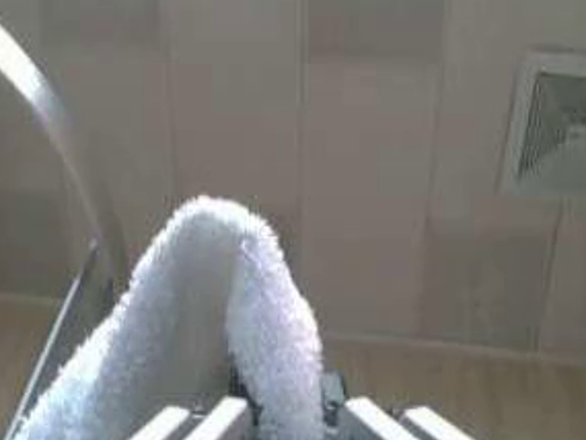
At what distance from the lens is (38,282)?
5.858 feet

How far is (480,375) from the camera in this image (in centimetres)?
173.4

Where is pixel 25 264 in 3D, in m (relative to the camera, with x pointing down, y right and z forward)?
(0.088, -0.722, 1.762)

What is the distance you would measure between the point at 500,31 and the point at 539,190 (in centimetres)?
30.6

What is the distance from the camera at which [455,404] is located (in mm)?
1666

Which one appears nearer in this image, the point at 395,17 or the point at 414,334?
the point at 395,17

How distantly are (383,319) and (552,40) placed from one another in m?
0.654

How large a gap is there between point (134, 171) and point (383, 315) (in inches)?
26.86

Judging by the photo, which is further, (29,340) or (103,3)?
(29,340)

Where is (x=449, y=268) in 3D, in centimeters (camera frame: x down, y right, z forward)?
(8.4, 37.4, 164.7)

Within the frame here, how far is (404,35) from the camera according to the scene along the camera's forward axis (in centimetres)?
141.8

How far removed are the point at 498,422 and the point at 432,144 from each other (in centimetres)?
53.7

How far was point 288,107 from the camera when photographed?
1.512 m

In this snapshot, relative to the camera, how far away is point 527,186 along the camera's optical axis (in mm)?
1535

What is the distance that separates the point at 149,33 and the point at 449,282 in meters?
0.845

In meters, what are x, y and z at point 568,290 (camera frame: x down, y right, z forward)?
(0.123, 0.653, 1.643)

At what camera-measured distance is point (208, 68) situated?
58.58 inches

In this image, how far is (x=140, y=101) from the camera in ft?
5.053

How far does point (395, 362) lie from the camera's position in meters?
1.746

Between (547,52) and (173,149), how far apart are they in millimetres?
844
